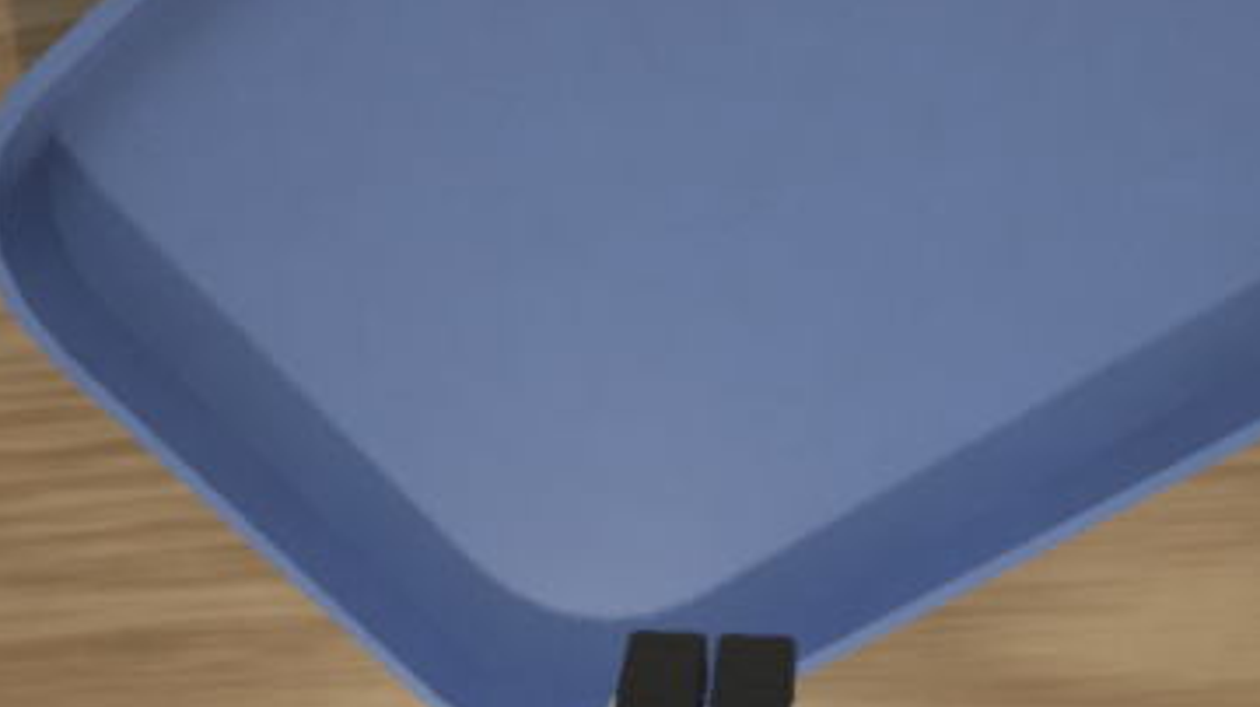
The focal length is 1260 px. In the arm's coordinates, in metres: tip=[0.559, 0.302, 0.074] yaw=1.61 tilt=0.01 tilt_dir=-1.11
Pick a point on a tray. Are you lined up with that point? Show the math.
Tray: pixel (789, 187)
Where the gripper would land: (778, 216)
Offset right in the picture ≈ 0.002 m
Offset up in the picture ≈ 0.006 m
Picture right, in the arm's axes = (cos(yaw), sin(yaw)) = (cos(1.61), sin(1.61)) = (-0.039, 0.999)
Picture up, in the arm's axes = (-sin(yaw), cos(yaw)) = (-0.999, -0.039)
Move = offset right * picture right + offset up * picture up = 0.002 * (-0.039, 0.999) + 0.006 * (-0.999, -0.039) = (-0.006, 0.002) m
New position = tip + move = (0.559, 0.302) + (-0.006, 0.002) = (0.553, 0.304) m
Distance to move = sqrt((-0.006)^2 + 0.002^2) = 0.006 m
Lined up (within 0.02 m)? 0.006 < 0.02, so yes
